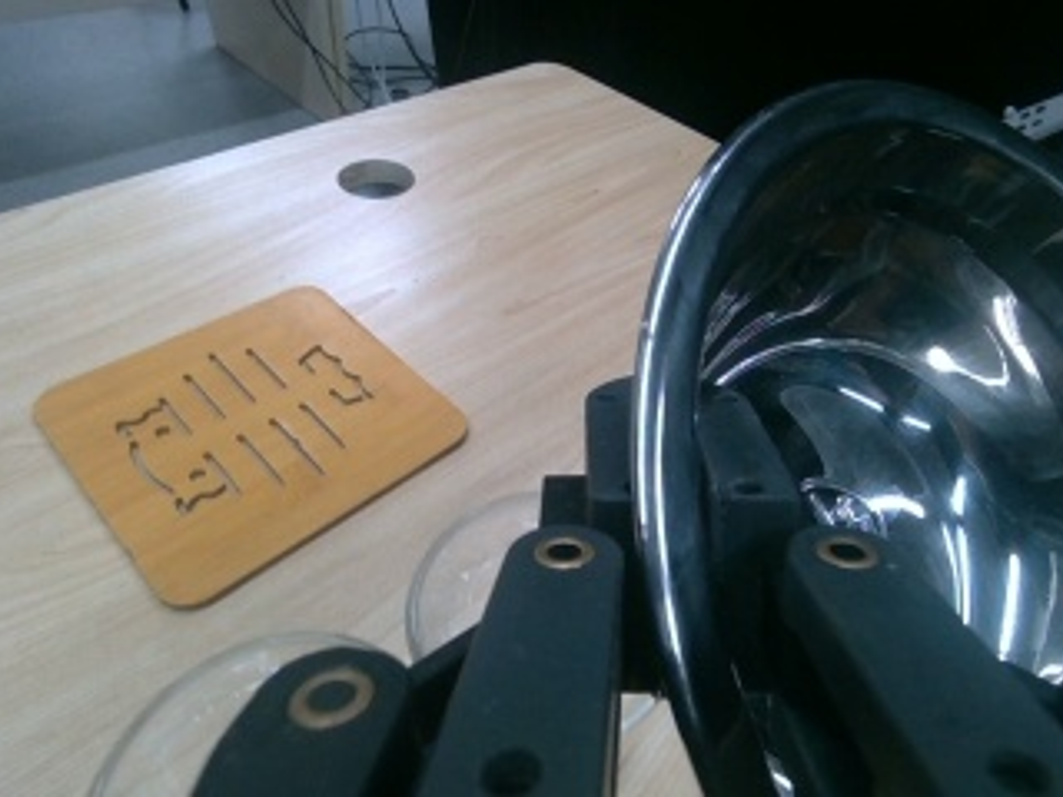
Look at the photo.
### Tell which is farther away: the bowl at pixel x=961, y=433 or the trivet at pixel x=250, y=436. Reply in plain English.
Comparing the trivet at pixel x=250, y=436 and the bowl at pixel x=961, y=433, the more distant object is the trivet.

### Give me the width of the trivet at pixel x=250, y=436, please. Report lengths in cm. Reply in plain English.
The estimated width of the trivet at pixel x=250, y=436 is 14.2 cm.

